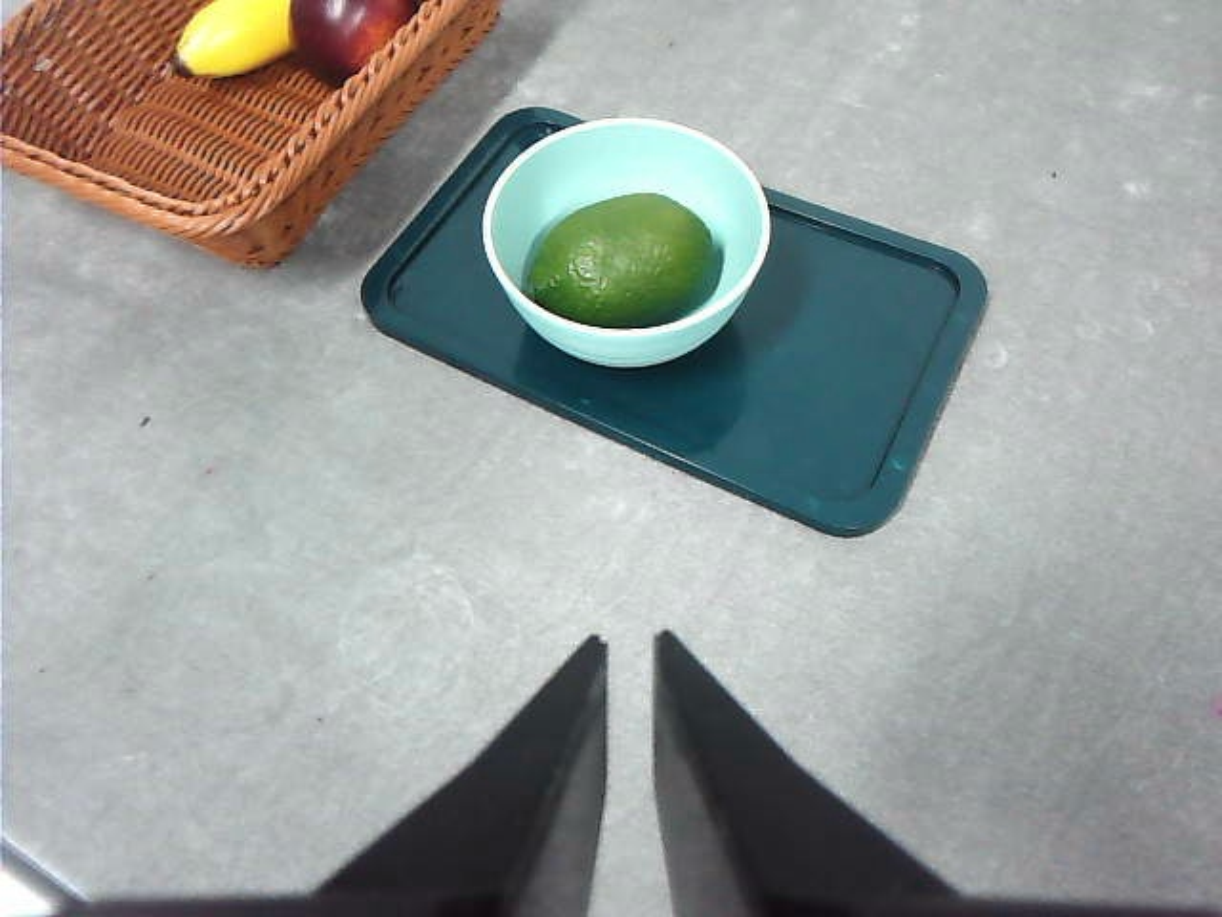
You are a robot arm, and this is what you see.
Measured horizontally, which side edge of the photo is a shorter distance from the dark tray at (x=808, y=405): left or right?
right
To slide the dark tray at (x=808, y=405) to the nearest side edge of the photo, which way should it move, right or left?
right
